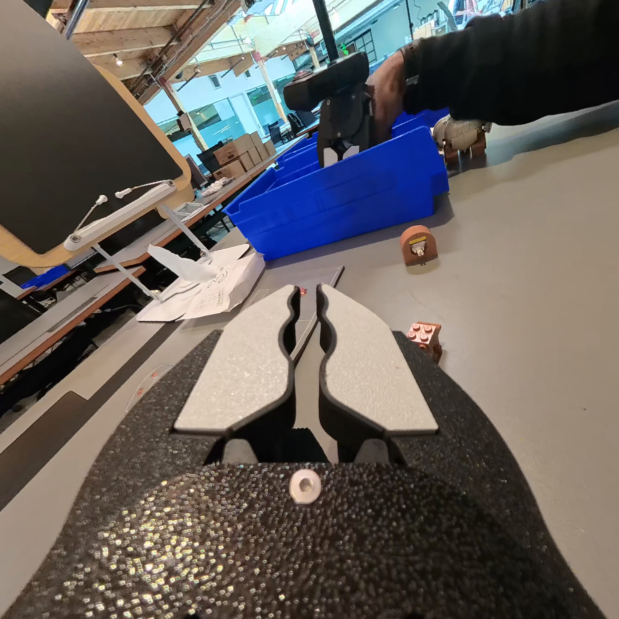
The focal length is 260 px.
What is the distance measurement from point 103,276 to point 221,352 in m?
2.21

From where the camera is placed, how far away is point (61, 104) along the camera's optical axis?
41.9 cm

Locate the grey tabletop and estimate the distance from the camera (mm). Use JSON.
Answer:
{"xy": [535, 301], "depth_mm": 184}

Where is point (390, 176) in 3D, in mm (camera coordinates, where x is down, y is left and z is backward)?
(-155, -94, -301)

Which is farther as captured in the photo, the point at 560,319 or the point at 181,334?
the point at 181,334

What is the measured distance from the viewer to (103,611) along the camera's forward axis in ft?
0.12

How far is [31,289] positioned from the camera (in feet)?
9.54

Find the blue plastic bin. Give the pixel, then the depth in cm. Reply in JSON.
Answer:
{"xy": [335, 207], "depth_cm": 34.4}

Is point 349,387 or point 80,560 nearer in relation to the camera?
point 80,560

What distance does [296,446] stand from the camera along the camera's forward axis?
17.8 cm

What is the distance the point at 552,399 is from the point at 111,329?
2.09 meters

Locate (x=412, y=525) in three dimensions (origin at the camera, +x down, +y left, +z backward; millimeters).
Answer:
(37, -17, -44)

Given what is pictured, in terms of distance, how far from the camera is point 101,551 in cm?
4.1

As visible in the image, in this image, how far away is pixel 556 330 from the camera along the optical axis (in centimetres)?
16.4

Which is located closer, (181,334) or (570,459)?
(570,459)

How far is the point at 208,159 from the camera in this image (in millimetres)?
2686

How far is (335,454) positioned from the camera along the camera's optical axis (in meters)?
0.16

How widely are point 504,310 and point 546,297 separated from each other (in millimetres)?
28

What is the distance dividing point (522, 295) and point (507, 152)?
0.31 m
